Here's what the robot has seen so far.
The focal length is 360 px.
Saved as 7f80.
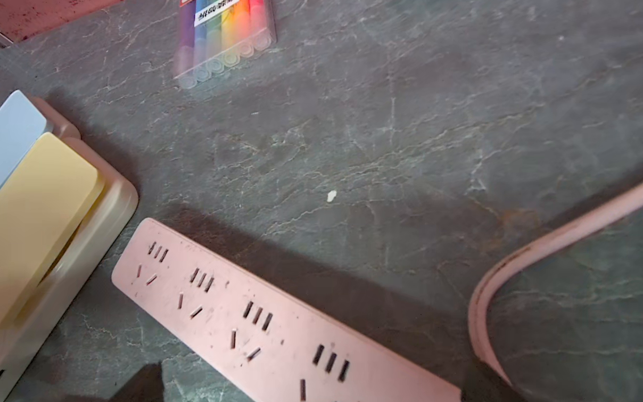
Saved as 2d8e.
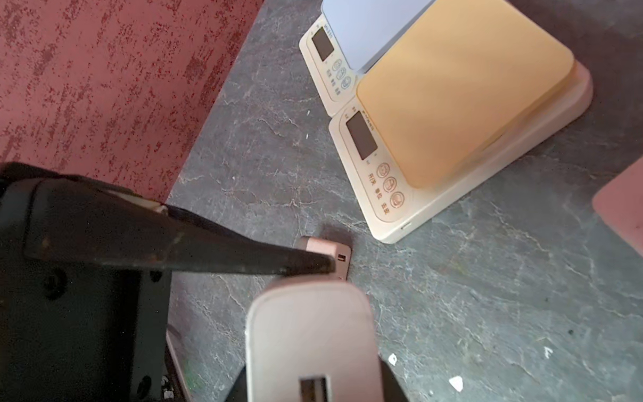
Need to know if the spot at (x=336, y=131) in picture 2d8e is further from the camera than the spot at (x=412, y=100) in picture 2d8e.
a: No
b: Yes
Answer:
b
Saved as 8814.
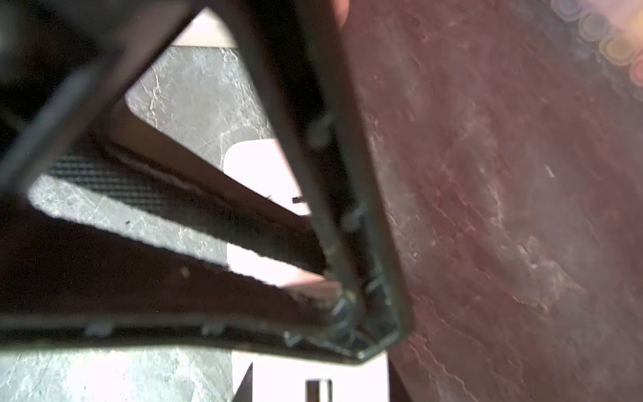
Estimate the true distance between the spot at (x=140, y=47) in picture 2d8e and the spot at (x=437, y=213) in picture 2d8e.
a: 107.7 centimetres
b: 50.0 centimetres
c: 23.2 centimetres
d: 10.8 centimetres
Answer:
b
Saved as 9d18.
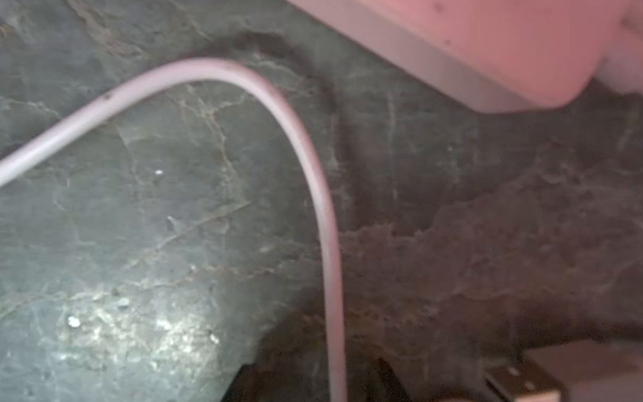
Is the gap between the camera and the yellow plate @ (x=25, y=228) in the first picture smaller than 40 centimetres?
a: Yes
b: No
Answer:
a
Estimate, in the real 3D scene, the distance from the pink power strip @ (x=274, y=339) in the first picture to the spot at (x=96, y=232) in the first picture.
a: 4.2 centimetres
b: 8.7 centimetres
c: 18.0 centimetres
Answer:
c
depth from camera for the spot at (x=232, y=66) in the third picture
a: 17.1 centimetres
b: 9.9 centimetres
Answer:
a
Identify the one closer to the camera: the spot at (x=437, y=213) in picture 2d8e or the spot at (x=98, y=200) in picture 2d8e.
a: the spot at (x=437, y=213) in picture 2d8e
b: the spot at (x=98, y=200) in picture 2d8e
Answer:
b
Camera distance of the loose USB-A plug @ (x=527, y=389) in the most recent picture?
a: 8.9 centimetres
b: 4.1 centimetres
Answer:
a
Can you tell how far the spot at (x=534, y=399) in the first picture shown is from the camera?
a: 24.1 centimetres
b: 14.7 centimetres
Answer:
b
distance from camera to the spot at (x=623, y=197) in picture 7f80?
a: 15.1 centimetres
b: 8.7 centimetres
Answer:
a
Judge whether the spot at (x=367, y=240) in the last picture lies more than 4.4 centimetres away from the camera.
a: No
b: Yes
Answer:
b
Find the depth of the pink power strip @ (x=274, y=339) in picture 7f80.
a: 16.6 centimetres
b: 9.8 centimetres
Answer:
a
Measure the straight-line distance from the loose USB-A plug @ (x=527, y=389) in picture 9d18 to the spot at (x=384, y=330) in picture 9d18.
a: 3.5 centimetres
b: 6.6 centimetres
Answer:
a
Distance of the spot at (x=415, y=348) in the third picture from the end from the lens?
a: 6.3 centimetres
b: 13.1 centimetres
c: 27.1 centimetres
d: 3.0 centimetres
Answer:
c
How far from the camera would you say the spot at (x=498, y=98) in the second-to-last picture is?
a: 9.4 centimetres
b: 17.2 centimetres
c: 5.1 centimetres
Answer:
b
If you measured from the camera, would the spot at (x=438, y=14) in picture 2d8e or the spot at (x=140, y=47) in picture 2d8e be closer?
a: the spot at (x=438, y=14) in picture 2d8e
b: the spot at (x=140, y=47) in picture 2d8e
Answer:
a
